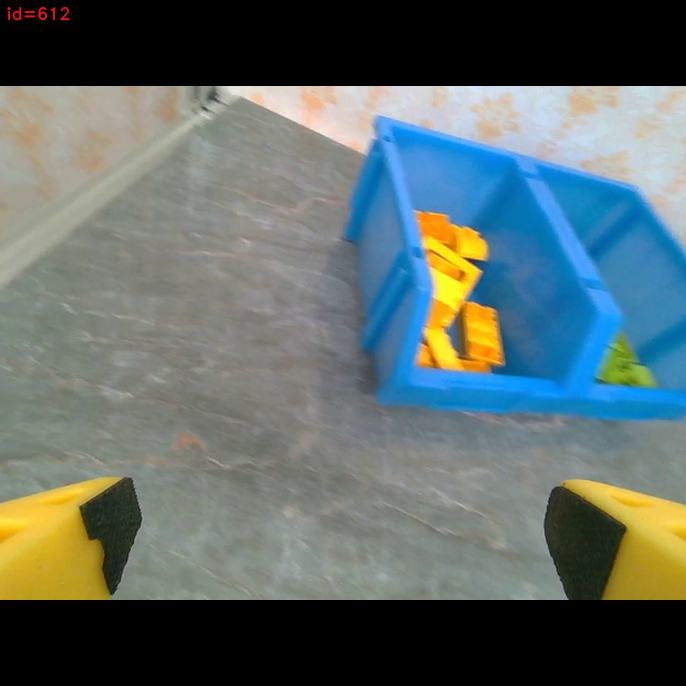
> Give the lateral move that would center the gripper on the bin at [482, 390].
10.1 cm right.
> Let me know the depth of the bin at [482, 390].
Around 30.6 cm.
